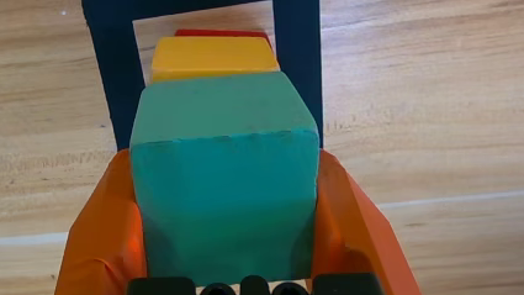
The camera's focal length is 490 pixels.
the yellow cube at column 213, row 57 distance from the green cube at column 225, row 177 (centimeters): 5.9
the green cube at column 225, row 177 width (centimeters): 4.1
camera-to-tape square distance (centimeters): 22.2
